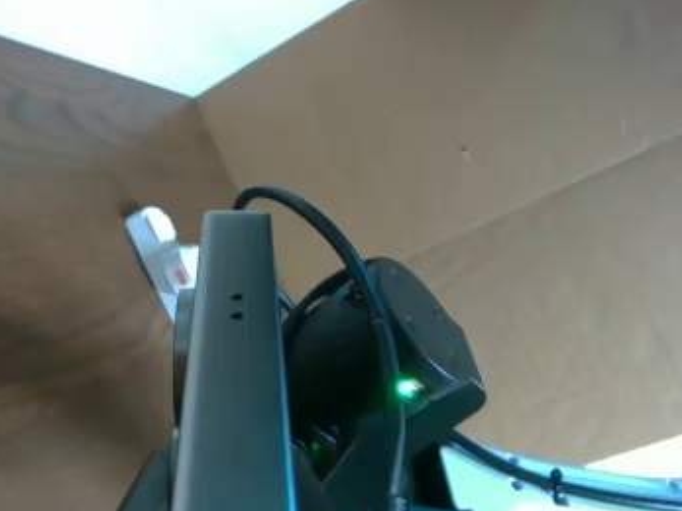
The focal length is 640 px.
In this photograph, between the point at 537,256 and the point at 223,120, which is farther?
the point at 223,120

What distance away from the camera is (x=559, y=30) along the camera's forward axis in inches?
38.46

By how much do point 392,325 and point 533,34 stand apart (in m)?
0.877

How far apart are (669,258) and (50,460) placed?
86.9 cm

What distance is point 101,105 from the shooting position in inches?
29.56

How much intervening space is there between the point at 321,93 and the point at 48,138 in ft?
1.760

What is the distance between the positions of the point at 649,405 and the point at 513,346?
0.198m

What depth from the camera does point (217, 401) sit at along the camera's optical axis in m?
0.082

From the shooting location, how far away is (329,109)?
1.048 meters

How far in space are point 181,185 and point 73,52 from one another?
23.7 cm

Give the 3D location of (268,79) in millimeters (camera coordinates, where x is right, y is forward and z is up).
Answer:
(-124, 1062, 294)

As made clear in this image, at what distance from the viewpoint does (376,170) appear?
104.1 centimetres

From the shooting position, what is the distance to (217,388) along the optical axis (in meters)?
0.084

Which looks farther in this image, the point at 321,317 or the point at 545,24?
the point at 545,24

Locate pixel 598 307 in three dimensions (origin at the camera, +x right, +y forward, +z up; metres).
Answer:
(0.368, 0.993, -0.076)

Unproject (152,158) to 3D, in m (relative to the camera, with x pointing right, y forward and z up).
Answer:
(-0.253, 0.826, 0.130)

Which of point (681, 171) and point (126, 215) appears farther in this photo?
point (681, 171)

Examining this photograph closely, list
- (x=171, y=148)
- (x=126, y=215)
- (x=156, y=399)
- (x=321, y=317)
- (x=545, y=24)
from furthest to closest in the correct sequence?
(x=545, y=24) > (x=171, y=148) > (x=126, y=215) > (x=156, y=399) > (x=321, y=317)

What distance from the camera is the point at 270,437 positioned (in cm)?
8.0

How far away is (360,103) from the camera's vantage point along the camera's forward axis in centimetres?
103.9

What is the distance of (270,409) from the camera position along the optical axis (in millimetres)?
84

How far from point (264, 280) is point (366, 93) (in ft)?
3.172

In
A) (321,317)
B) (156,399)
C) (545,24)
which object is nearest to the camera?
(321,317)
